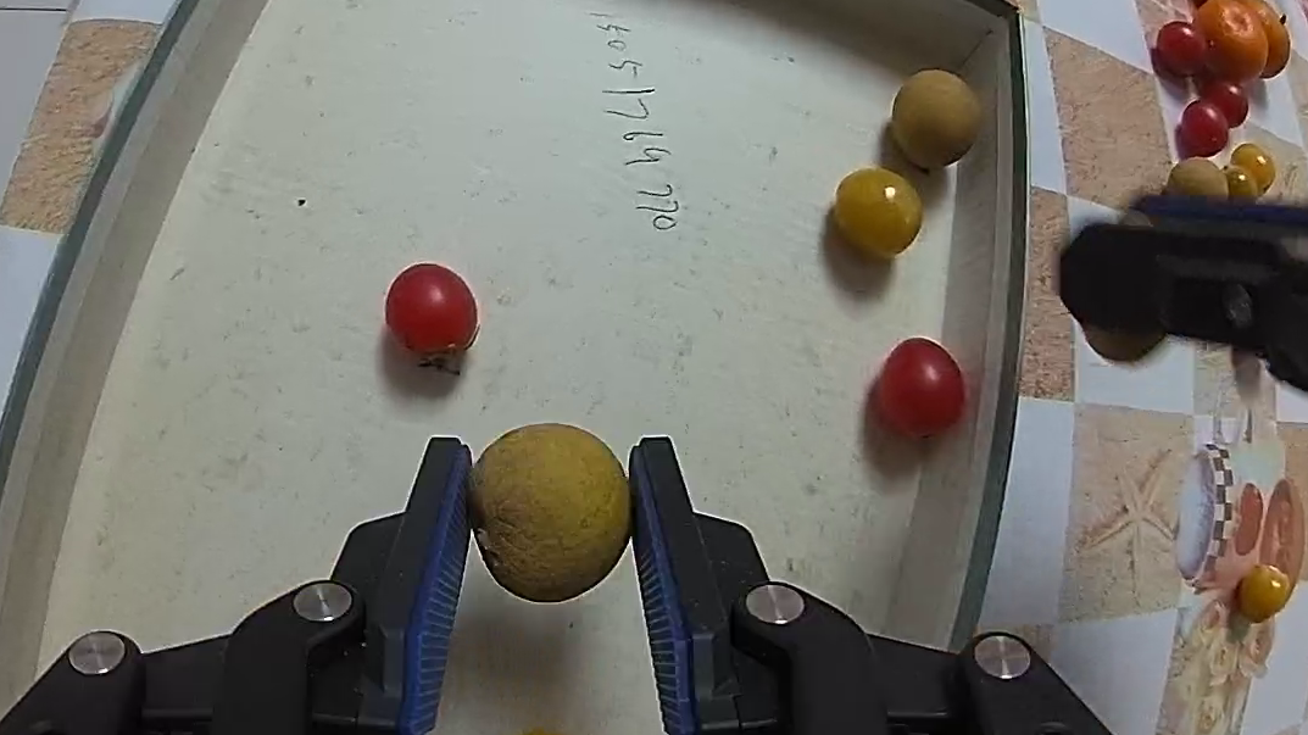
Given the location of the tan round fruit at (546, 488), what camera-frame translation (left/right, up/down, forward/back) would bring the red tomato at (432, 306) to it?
right by 24 millimeters, down by 24 millimeters and back by 49 millimeters
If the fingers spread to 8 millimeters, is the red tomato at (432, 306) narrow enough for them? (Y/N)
N
